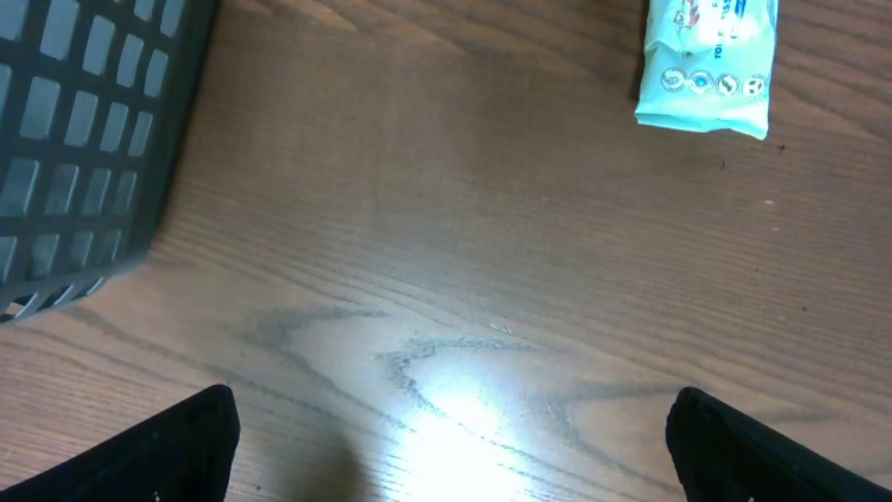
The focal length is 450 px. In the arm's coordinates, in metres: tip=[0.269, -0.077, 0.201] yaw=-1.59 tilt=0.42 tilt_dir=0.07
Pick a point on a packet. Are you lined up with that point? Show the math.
Packet: pixel (711, 41)
Spot straight below the gripper: (458, 289)
Offset right in the image ≈ 0.143 m
Offset up in the image ≈ 0.150 m
Image right, in the arm's axes = (cos(yaw), sin(yaw)) = (cos(-1.59), sin(-1.59)) = (-0.019, -1.000)
Image up, in the arm's axes = (-sin(yaw), cos(yaw)) = (1.000, -0.019)
Move = offset right × image right + offset up × image up = 0.143 × (-0.019, -1.000) + 0.150 × (1.000, -0.019) = (0.147, -0.146) m
New position = tip + move = (0.269, -0.077) + (0.147, -0.146) = (0.416, -0.223) m
Distance to move = √(0.147² + (-0.146)²) = 0.207 m
Lined up (within 0.02 m)? 0.207 ≥ 0.02, so no
